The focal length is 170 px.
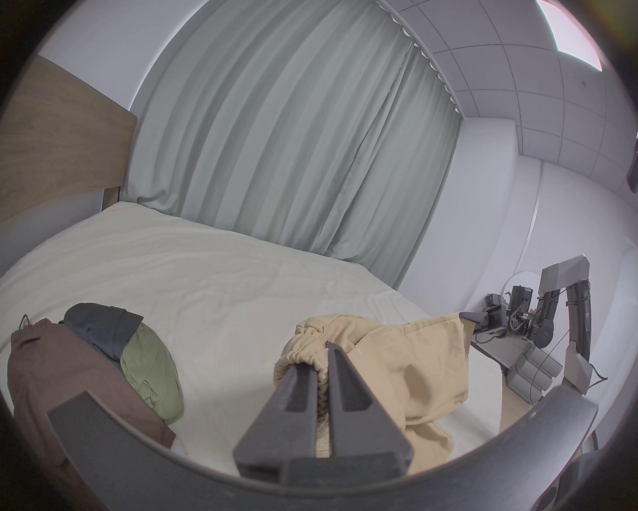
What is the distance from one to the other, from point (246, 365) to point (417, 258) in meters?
2.20

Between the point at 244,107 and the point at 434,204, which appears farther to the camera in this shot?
the point at 434,204

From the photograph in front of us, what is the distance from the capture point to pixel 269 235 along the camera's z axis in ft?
3.89

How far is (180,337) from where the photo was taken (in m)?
0.26

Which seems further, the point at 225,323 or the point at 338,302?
the point at 338,302

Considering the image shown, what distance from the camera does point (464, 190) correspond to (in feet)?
5.32

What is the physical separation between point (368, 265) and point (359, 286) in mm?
783

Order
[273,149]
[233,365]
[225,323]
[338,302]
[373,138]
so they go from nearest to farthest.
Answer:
[233,365] → [225,323] → [338,302] → [273,149] → [373,138]

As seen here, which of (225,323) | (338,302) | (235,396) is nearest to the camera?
(235,396)

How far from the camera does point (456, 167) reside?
1692mm

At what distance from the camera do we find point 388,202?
149.6cm

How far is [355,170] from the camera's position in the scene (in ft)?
3.99

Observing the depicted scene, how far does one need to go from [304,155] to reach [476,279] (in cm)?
224.5

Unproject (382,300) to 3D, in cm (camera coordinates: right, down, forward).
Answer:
(37.1, 25.7, 95.7)

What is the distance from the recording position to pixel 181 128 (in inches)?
24.56

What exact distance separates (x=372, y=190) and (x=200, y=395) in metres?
1.55

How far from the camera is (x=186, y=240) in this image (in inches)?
24.35

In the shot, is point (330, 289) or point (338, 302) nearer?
point (338, 302)

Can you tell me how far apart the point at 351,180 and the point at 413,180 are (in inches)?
31.76

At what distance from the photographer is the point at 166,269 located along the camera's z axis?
0.40 m

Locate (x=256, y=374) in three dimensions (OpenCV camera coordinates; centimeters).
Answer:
(-11.8, 22.0, 27.3)

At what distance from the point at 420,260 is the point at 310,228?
1487 millimetres

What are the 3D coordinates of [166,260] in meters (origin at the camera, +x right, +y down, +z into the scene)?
(-0.483, 0.013, 0.434)
